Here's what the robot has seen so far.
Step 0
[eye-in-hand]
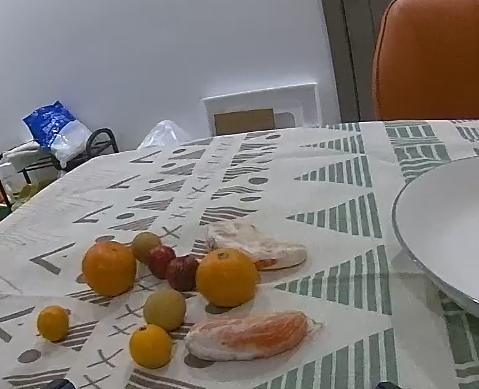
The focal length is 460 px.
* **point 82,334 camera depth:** 28.9 centimeters.
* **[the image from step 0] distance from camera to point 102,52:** 187.9 centimeters.
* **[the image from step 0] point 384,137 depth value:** 50.0 centimeters.
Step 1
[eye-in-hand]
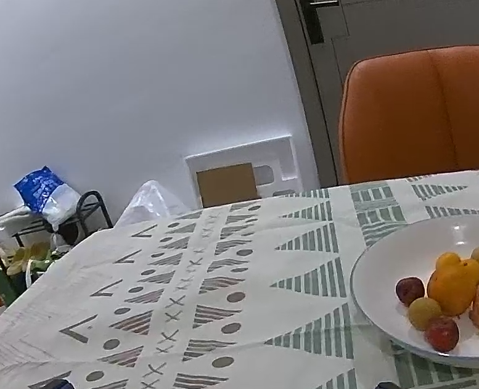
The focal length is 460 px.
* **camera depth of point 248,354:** 36.1 centimeters.
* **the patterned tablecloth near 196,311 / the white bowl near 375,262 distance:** 17.8 centimeters.
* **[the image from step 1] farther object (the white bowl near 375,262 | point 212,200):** Point 212,200.
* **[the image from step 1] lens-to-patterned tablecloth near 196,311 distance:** 43.8 centimeters.
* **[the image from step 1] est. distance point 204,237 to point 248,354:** 26.5 centimeters.
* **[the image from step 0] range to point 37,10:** 184.7 centimeters.
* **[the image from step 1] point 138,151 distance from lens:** 200.6 centimeters.
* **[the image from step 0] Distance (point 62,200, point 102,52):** 152.1 centimeters.
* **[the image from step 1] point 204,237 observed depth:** 61.0 centimeters.
